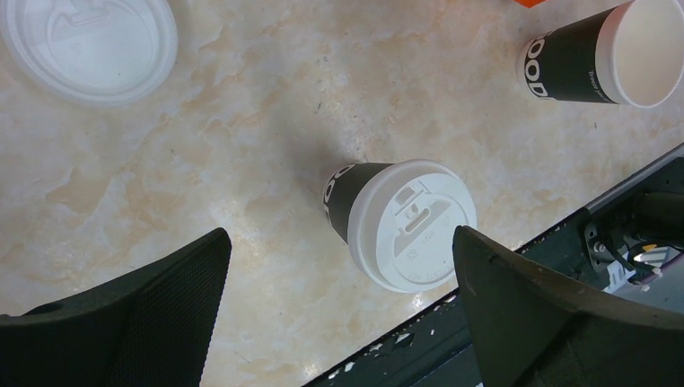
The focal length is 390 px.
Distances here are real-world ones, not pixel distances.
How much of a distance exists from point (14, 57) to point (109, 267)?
0.500 feet

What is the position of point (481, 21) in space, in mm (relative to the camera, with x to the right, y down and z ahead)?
(135, -166, 370)

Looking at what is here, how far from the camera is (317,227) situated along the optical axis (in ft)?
1.136

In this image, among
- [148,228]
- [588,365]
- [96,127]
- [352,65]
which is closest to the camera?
[588,365]

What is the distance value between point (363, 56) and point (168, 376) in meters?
0.295

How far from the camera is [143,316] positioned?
0.085m

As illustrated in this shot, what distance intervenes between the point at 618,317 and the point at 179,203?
294mm

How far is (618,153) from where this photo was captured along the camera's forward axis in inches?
18.51

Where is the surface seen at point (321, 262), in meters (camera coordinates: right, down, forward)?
(-0.018, 0.062, 0.354)

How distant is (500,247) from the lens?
0.118 metres

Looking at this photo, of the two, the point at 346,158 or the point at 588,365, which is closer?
the point at 588,365

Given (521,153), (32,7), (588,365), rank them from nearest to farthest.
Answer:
(588,365), (32,7), (521,153)

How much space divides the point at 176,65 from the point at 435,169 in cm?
20.3

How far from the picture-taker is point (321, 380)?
1.228 feet

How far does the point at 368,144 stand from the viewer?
13.78 inches

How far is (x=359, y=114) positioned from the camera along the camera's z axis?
34.2 centimetres

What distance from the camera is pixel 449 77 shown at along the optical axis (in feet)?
1.206

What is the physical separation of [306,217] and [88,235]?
166mm

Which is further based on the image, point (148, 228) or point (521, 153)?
point (521, 153)

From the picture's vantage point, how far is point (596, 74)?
1.016ft

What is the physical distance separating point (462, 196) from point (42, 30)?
11.04 inches

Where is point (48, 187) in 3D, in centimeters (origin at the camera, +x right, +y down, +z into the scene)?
(-20.6, -0.4, 26.9)

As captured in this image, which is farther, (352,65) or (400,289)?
(352,65)
